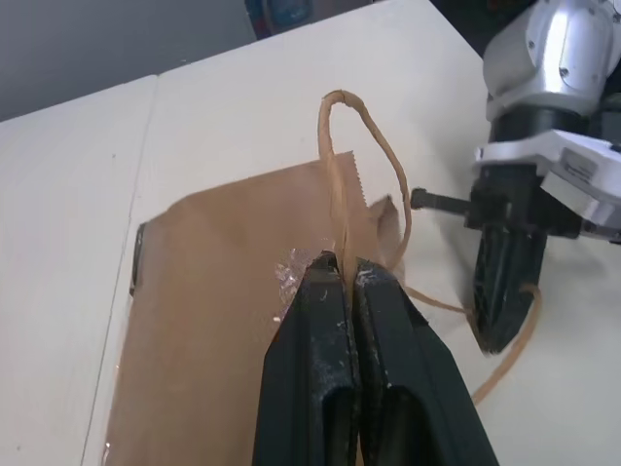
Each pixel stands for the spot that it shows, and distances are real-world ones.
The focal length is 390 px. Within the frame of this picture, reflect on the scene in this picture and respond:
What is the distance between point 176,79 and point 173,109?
0.253 feet

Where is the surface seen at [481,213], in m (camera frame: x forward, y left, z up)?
(0.211, -0.093, 0.010)

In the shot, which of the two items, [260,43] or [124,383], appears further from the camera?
[260,43]

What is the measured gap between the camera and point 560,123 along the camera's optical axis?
0.197 metres

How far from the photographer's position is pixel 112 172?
0.417 meters

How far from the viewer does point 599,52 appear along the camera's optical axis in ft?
0.639

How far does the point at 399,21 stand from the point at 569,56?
335 millimetres

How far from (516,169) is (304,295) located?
0.168 metres

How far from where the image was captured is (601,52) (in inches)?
7.68

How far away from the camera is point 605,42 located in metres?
0.196

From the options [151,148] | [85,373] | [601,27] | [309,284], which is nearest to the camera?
[309,284]

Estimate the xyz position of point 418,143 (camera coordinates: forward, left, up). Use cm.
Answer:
(32.5, -9.0, 7.5)

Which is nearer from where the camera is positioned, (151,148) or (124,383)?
(124,383)

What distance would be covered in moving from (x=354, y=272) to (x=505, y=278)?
0.147m

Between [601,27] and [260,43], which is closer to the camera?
[601,27]

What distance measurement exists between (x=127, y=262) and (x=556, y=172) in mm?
311

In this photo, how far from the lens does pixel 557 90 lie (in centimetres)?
19.2

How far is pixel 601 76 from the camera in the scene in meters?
0.195

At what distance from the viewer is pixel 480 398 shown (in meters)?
0.199

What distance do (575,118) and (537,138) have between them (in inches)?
1.30

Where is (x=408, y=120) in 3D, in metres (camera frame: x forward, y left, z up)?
(0.348, -0.088, 0.101)

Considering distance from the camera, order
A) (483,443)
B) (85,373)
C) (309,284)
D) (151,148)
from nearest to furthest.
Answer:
(483,443)
(309,284)
(85,373)
(151,148)

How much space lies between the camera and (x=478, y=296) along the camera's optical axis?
0.698ft
